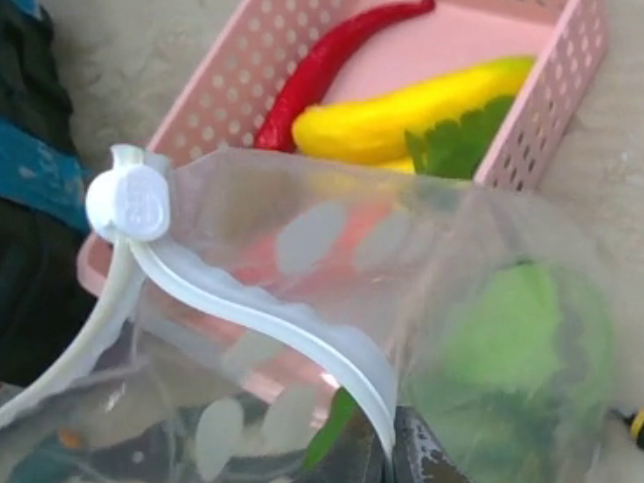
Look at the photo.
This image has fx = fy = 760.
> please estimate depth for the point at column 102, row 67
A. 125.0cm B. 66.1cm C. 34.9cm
B.
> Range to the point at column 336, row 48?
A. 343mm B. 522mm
B.
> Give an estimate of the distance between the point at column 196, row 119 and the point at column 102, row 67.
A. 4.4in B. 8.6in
B.
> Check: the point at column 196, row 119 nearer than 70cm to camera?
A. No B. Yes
B.
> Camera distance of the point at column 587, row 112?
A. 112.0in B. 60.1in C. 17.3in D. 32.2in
C.
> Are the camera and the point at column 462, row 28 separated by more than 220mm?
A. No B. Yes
B.
